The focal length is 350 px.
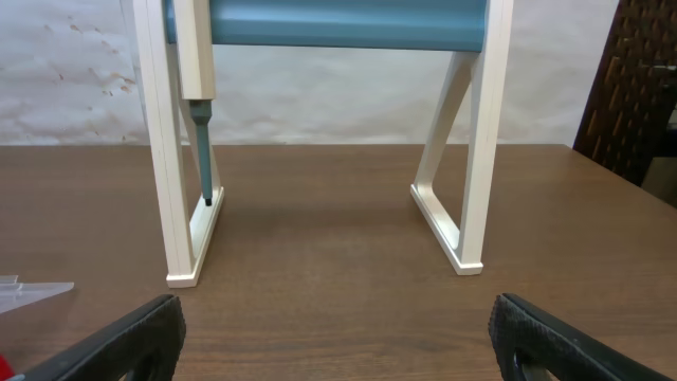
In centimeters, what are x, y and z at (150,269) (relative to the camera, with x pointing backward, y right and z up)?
(-34.1, -18.4, -7.6)

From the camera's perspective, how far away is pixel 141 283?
325 millimetres

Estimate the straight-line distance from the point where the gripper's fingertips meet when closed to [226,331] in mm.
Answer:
222

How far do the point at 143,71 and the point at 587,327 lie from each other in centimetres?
43.3

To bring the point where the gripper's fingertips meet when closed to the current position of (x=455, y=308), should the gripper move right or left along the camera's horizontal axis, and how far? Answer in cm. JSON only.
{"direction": "right", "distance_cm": 10.8}

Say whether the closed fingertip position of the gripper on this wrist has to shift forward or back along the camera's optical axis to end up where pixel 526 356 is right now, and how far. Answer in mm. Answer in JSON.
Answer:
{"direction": "back", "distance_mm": 22}

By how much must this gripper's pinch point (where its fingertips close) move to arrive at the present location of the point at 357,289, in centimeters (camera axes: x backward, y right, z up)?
(-23.1, 1.9, -6.2)

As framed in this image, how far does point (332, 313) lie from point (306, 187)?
22.3 cm

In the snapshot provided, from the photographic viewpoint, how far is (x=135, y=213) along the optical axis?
1.387ft

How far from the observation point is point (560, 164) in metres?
0.596

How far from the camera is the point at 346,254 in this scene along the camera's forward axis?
0.373 m

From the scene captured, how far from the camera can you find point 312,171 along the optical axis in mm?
532

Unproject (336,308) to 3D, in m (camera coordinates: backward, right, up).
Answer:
(-0.310, 0.001, -0.104)

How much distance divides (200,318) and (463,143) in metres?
0.546

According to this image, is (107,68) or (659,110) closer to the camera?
(107,68)

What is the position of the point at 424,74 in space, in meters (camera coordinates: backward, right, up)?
(-0.596, 0.152, 0.204)

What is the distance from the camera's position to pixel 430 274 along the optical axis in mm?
351

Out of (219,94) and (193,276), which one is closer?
(193,276)

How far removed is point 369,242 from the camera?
0.392 metres

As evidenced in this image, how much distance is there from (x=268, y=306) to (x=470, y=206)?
0.207 m

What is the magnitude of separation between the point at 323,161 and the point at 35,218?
379 mm

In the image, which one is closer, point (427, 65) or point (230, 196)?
point (230, 196)

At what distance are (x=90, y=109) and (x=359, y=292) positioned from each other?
1.753ft

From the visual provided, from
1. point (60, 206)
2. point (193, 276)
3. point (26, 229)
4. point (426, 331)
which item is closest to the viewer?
point (426, 331)

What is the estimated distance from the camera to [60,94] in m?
0.545

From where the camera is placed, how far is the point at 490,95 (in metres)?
0.299

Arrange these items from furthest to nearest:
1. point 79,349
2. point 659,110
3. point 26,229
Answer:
point 659,110, point 26,229, point 79,349
